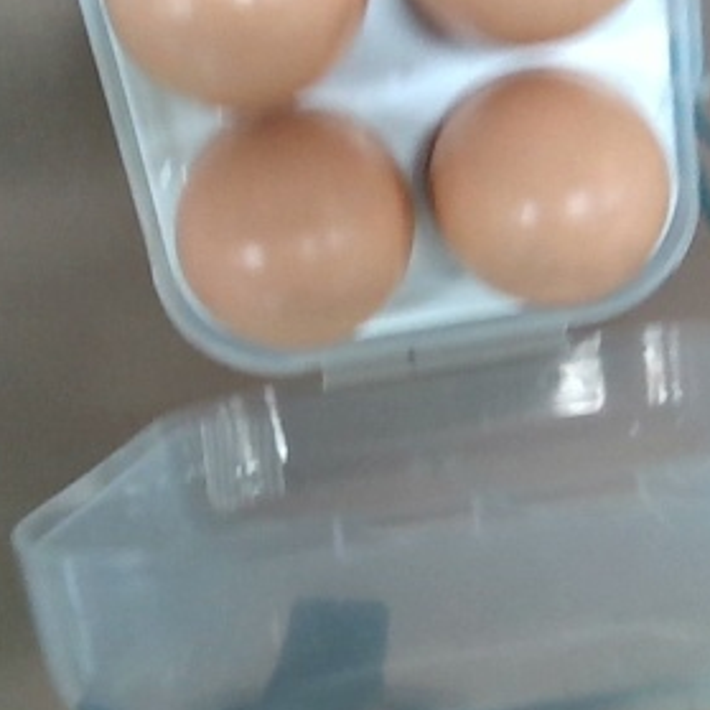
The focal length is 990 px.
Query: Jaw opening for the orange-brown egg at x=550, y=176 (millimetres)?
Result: 39 mm
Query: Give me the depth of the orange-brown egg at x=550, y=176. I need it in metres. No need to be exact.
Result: 0.16 m
